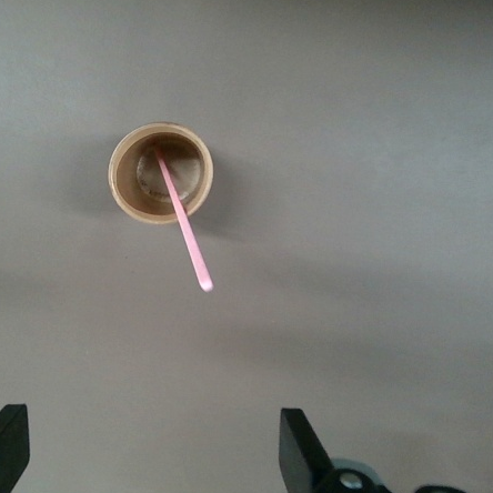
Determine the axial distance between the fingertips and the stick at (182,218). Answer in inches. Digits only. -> 7.2
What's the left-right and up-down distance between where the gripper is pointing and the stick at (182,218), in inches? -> 0.4 right; 2.8 up
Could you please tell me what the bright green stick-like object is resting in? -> It's pink, resting in a round cup.
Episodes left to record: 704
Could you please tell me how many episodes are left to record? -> 704 episodes
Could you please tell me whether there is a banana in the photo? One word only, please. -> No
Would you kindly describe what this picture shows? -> A round tan cup with a pink stick-like utensil leaning out of it sits on a plain grey surface, with black gripper parts visible at the bottom edge.
